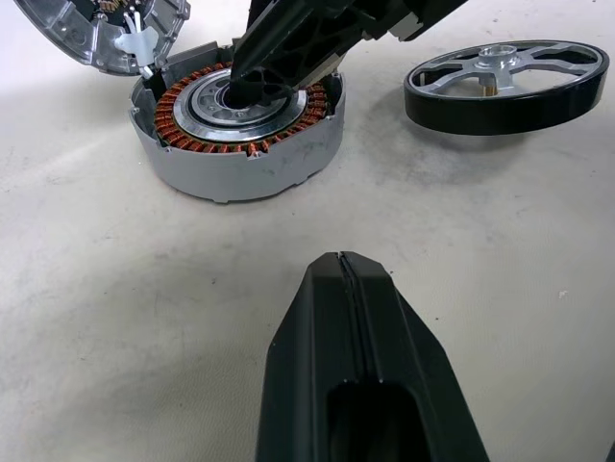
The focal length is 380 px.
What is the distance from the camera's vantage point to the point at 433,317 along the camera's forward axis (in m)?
0.12

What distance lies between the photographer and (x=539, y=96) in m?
0.13

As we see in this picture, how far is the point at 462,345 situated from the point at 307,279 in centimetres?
5.9

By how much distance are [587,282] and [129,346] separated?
0.15 meters

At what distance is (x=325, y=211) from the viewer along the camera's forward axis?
0.15 m

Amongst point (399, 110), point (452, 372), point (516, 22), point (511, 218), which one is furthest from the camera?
point (516, 22)

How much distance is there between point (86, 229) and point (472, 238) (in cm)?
15.2

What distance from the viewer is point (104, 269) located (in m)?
0.14

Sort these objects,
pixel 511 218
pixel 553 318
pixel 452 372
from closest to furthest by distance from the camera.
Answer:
pixel 452 372 < pixel 553 318 < pixel 511 218

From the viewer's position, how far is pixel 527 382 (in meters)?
0.11

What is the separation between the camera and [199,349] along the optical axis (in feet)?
0.39

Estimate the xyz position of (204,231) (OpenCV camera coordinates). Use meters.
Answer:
(-0.041, 0.000, 0.150)

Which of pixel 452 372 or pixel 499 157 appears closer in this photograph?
pixel 452 372

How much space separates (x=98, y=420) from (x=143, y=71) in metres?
0.14

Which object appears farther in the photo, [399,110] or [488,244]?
[399,110]

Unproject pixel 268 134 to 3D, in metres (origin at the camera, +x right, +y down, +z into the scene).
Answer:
(-0.016, -0.040, 0.152)

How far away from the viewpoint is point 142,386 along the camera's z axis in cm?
11.2

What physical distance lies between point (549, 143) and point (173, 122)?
168 mm

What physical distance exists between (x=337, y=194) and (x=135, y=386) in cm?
10.0

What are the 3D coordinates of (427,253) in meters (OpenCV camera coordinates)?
(0.043, 0.008, 0.136)

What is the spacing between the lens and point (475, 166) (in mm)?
163

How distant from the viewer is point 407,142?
0.582ft

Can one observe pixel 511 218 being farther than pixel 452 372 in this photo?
Yes
